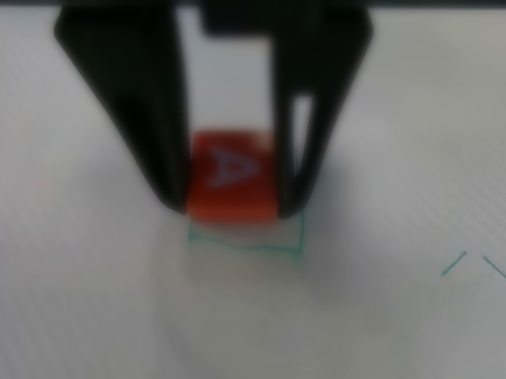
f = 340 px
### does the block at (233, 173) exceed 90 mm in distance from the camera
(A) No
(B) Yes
B

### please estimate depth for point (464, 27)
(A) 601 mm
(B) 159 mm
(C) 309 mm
B

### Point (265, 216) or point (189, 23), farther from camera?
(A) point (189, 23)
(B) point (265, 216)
A

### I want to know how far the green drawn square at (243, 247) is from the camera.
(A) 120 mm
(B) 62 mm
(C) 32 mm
A

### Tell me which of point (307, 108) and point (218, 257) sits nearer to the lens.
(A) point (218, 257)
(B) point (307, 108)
A

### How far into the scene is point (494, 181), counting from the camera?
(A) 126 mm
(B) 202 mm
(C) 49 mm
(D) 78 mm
A

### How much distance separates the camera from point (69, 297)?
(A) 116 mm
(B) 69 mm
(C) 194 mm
A

